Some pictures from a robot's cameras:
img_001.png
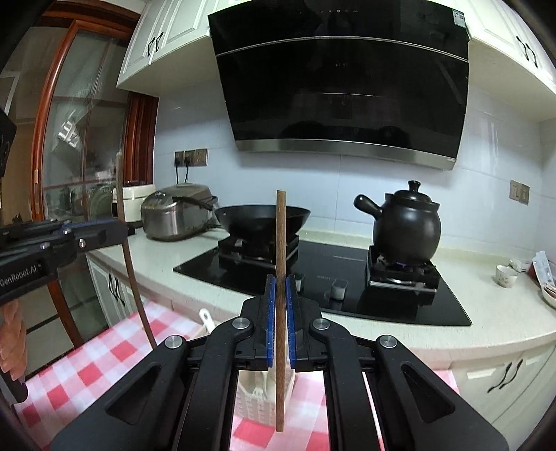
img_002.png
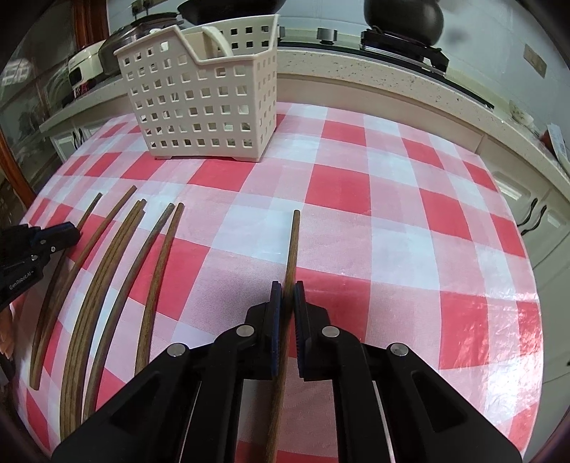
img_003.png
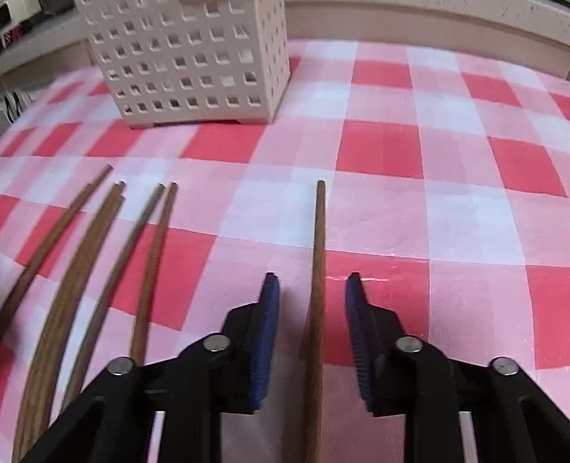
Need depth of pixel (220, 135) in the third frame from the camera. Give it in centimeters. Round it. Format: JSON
{"answer_cm": 23}
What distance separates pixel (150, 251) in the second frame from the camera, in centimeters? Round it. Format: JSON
{"answer_cm": 15}
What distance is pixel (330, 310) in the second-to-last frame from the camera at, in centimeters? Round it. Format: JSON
{"answer_cm": 13}
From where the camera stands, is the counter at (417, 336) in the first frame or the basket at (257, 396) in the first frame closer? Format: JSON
{"answer": "basket"}
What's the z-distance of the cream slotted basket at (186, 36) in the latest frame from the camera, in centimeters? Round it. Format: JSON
{"answer_cm": 18}
